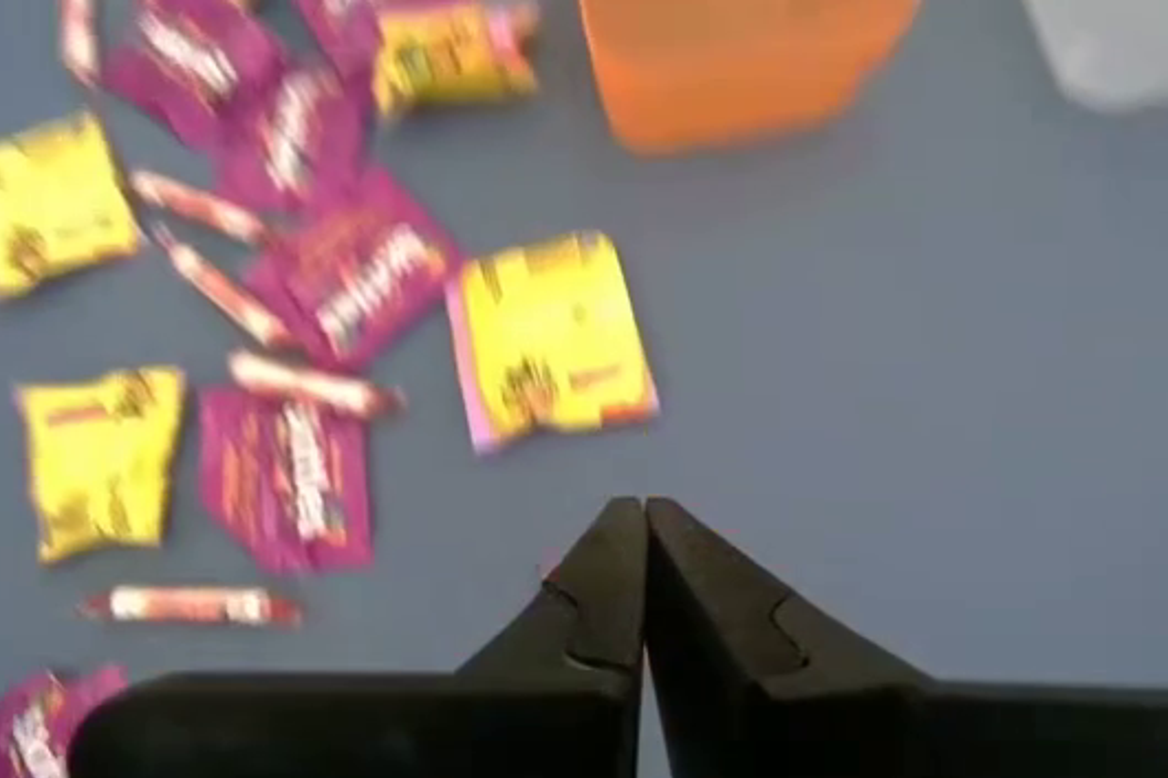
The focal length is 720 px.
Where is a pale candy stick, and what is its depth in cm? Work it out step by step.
Position in the image: (272, 377)
Edge pixels: (230, 366), (399, 409)
Apparent size = √((399 - 230)² + (409 - 366)²) = 174 px
True size ≈ 7.4 cm
Distance from the camera = focal length × true size / apparent size = 720 × 7.4 / 174 = 30.6 cm
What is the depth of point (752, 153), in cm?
32.1
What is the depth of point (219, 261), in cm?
32.8
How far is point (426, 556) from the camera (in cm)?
28.9
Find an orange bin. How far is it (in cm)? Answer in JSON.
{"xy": [721, 69], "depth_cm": 26.7}
